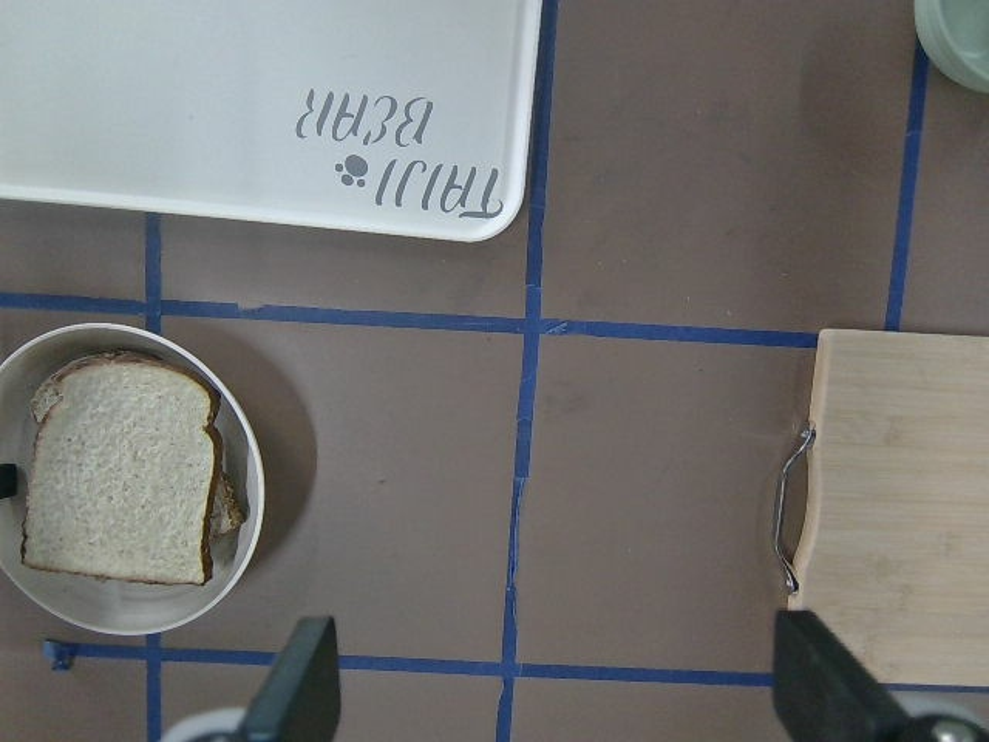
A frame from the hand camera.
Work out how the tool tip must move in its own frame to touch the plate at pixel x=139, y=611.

9.9 inches left, 5.1 inches down, 11.9 inches forward

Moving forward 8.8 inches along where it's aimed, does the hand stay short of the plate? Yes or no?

yes

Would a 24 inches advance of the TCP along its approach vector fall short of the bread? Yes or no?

no

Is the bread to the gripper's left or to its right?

left

